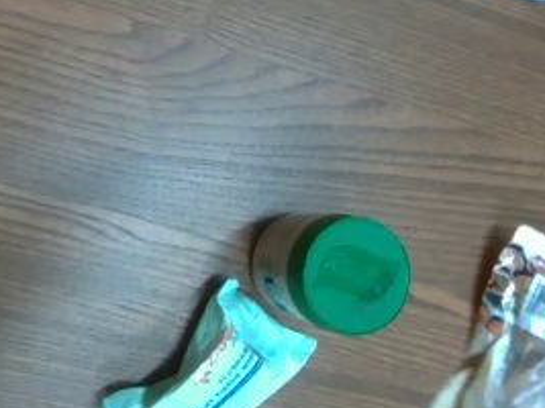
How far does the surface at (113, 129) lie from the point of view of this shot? It's about 41.1cm away.
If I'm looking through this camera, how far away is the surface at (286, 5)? It's 45.3cm away.
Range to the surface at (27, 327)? I'd say 39.2cm.
